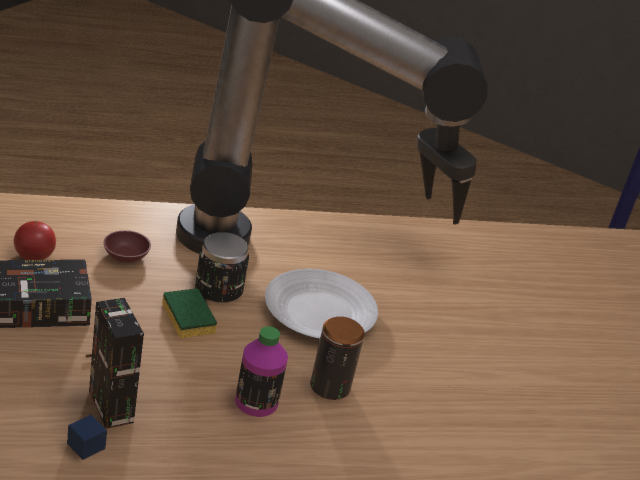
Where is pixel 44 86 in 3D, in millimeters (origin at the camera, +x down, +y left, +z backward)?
(-617, 1108, -4336)

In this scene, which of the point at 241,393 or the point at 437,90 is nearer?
the point at 241,393

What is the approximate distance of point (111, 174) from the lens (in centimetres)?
387.4

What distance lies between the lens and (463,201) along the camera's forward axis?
1927 mm

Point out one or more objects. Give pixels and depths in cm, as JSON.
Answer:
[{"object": "box", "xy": [115, 362], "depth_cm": 149.6}, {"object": "sponge", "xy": [189, 313], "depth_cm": 177.9}]

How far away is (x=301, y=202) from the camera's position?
12.946ft

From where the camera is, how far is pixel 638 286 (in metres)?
2.14

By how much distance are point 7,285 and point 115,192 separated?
2099 millimetres

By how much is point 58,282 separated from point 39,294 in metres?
0.04

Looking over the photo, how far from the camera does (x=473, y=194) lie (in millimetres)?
4225

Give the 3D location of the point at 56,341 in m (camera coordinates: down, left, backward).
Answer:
(0.160, 0.416, -1.700)

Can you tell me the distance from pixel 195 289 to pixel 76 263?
0.20m

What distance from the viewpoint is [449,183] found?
426.4 centimetres

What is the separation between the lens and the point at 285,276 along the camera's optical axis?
6.305 ft

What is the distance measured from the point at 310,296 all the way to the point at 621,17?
2720mm

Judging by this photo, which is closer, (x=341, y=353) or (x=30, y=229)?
(x=341, y=353)

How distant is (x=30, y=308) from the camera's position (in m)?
1.70

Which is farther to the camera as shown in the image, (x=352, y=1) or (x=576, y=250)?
(x=576, y=250)
